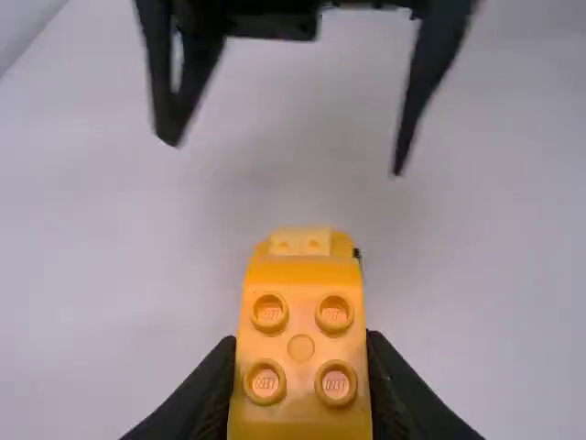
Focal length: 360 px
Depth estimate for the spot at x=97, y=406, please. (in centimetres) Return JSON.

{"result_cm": 19.5}

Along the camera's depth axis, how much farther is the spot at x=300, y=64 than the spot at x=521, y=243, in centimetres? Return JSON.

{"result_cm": 13.7}

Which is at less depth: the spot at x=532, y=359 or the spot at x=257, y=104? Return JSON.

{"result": "spot at x=532, y=359"}

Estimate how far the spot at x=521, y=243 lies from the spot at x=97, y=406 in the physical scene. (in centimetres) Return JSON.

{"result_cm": 26.0}

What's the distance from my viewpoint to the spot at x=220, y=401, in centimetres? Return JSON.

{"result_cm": 7.1}

